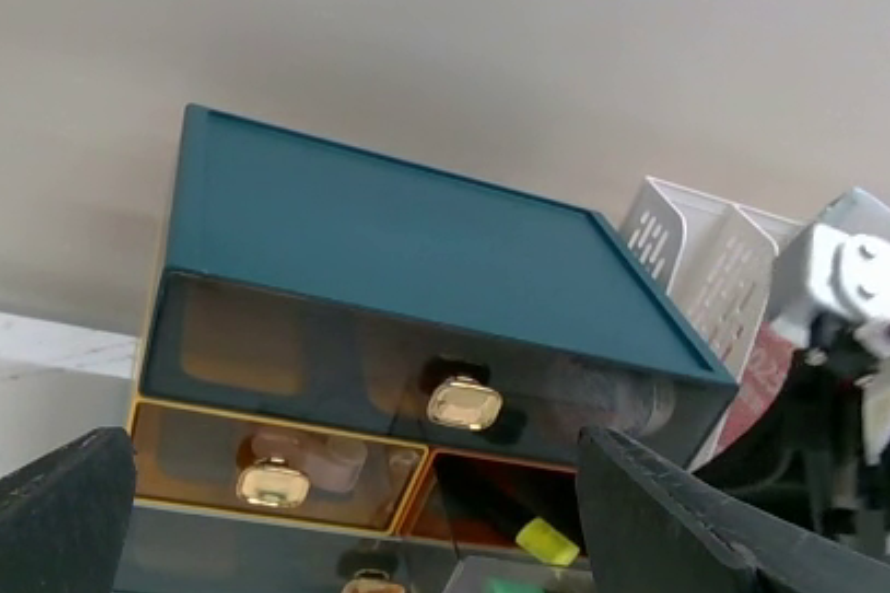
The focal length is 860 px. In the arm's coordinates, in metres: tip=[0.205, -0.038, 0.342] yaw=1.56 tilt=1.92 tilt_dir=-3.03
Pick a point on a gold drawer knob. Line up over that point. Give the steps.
Gold drawer knob: at (276, 486)
Spot straight below the gripper: below the picture
Offset right in the picture ≈ 0.014 m
Offset up in the picture ≈ 0.244 m
Picture right, in the arm's axes = (cos(yaw), sin(yaw)) = (cos(1.56), sin(1.56)) = (0.011, 1.000)
Picture up, in the arm's axes = (-sin(yaw), cos(yaw)) = (-1.000, 0.011)
Move = offset right × picture right + offset up × picture up = 0.014 × (0.011, 1.000) + 0.244 × (-1.000, 0.011) = (-0.244, 0.017) m
New position = tip + move = (0.205, -0.038) + (-0.244, 0.017) = (-0.039, -0.021) m
Distance to move = √((-0.244)² + 0.017²) = 0.245 m
Lined up before the move (within 0.02 m)? 0.245 ≥ 0.02, so no
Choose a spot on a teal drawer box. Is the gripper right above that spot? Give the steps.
Teal drawer box: at (348, 289)
Spot straight below the gripper: below the picture
Offset right in the picture ≈ 0.021 m
Offset up in the picture ≈ 0.271 m
Picture right, in the arm's axes = (cos(yaw), sin(yaw)) = (cos(1.56), sin(1.56)) = (0.011, 1.000)
Picture up, in the arm's axes = (-sin(yaw), cos(yaw)) = (-1.000, 0.011)
Move = offset right × picture right + offset up × picture up = 0.021 × (0.011, 1.000) + 0.271 × (-1.000, 0.011) = (-0.271, 0.024) m
New position = tip + move = (0.205, -0.038) + (-0.271, 0.024) = (-0.066, -0.014) m
Distance to move = √((-0.271)² + 0.024²) = 0.272 m
Lined up (within 0.02 m)? 0.272 ≥ 0.02, so no
